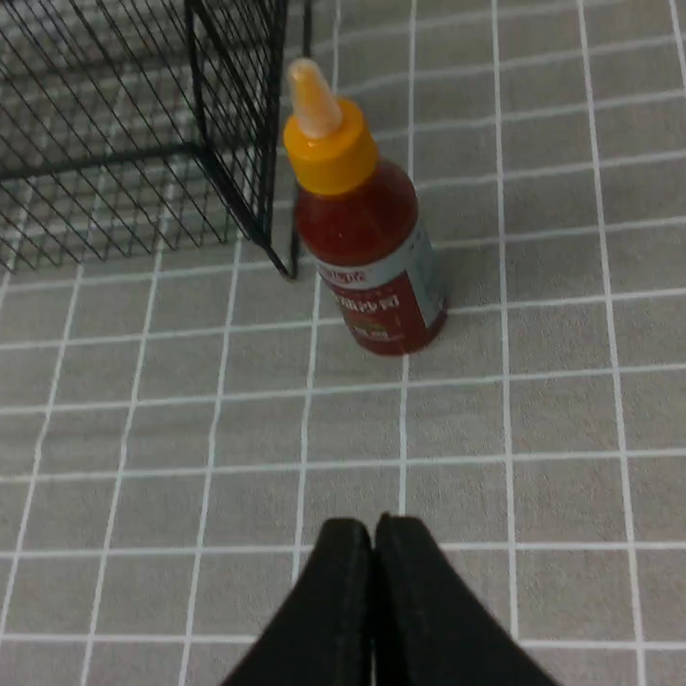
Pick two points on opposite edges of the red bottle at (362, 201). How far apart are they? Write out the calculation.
Actual size ≈ 5.0 cm
Edge pixels: (299, 236), (409, 177)
Apparent size = sqrt((409 - 299)^2 + (236 - 177)^2) = 125 px
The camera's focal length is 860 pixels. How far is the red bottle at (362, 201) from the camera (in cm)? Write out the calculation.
Distance = focal length * actual size / apparent size = 860 * 5.0 / 125 = 34.4 cm
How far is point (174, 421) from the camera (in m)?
0.445
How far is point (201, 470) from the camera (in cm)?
43.0
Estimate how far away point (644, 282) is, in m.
0.407
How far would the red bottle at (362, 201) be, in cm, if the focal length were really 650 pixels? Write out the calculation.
Distance = focal length * actual size / apparent size = 650 * 5.0 / 125 = 26.0 cm
